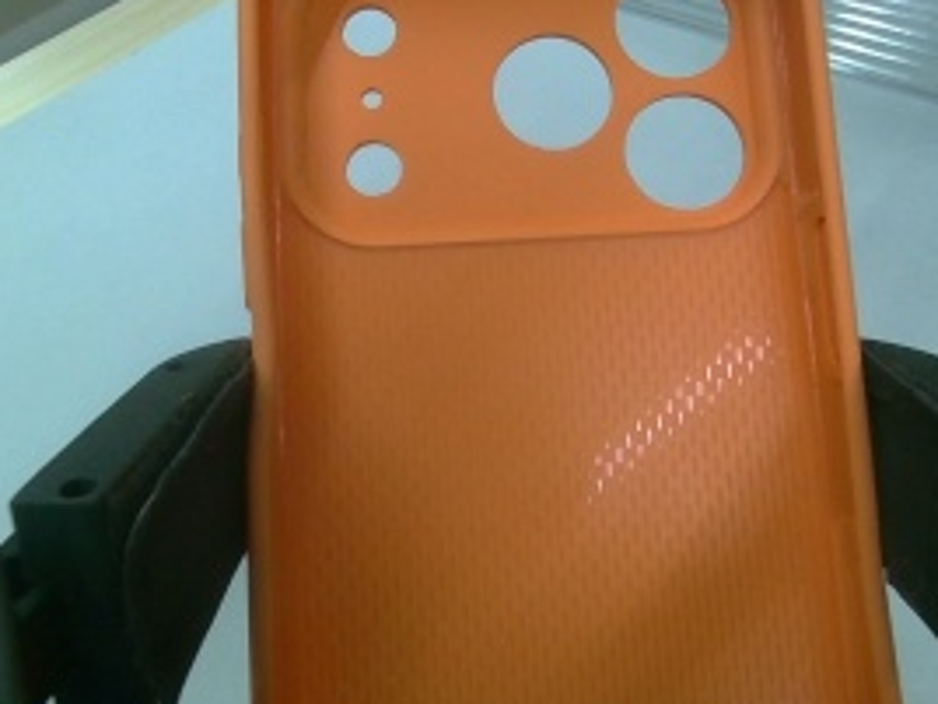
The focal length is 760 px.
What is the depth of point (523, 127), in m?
0.298
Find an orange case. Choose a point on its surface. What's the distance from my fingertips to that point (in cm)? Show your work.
Where the fingertips would meet: at (541, 387), depth ≈ 11.4 cm
Orange case: at (565, 527), depth ≈ 8.8 cm
Forward = object depth − fingertip depth = 8.8 − 11.4 = -2.6 cm
Right of the fingertips ≈ 0.1 cm
Down from the fingertips ≈ 1.4 cm
Distance = √(forward² + right² + down²) = √((-2.6)² + 0.1² + 1.4²) = 3.0 cm
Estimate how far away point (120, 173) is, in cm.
30.6
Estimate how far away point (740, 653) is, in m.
0.085
